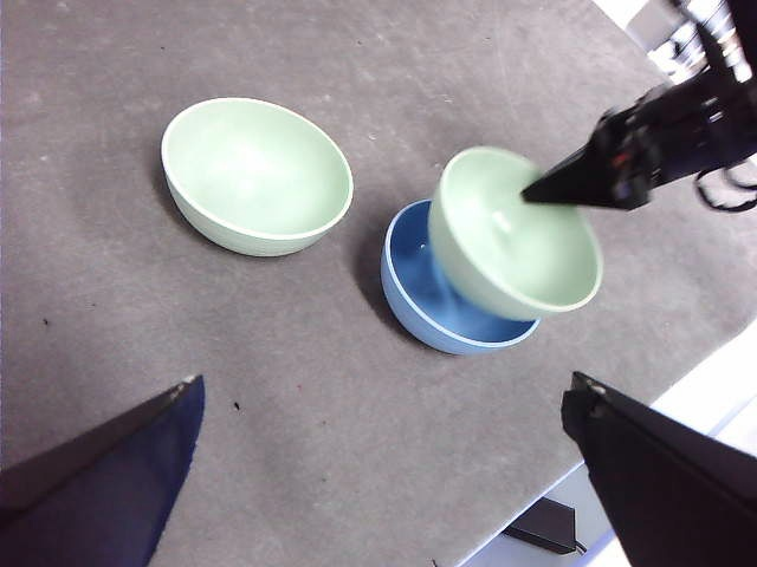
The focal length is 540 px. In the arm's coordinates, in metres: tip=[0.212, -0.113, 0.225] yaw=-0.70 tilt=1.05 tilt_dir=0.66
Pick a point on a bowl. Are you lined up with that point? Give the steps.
Bowl: at (258, 177)
Going straight down, the gripper lands at: (251, 564)
Error right in the picture: about -0.039 m
Error up in the picture: about 0.284 m
Picture right, in the arm's axes = (cos(yaw), sin(yaw)) = (cos(-0.70), sin(-0.70)) = (0.765, -0.644)
Picture up, in the arm's axes = (-sin(yaw), cos(yaw)) = (0.644, 0.765)
Move = error right * picture right + error up * picture up = -0.039 * (0.765, -0.644) + 0.284 * (0.644, 0.765) = (0.153, 0.242) m
Target = tip + move = (0.212, -0.113) + (0.153, 0.242) = (0.365, 0.129) m
Distance to move = sqrt(0.153^2 + 0.242^2) = 0.286 m
Lined up (within 0.02 m)? 0.286 >= 0.02, so no
